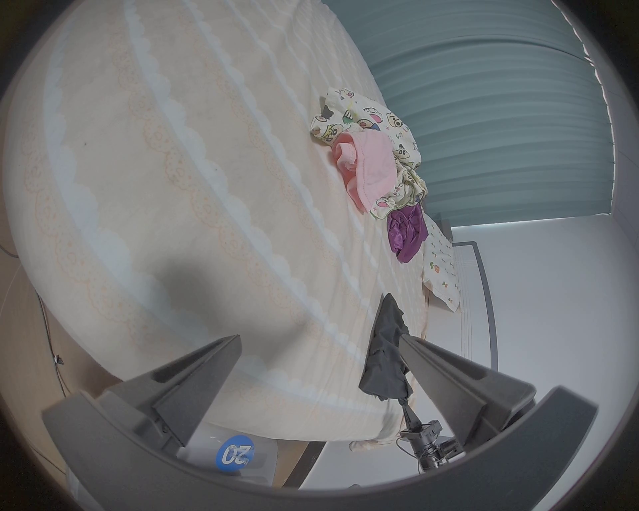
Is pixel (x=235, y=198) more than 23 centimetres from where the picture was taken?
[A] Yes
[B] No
[B] No
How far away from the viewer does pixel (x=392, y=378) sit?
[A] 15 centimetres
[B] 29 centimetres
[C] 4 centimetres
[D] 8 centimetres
[B] 29 centimetres
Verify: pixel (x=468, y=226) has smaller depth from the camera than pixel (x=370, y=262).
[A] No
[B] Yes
[A] No
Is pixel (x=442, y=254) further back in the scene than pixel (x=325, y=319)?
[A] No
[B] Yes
[B] Yes
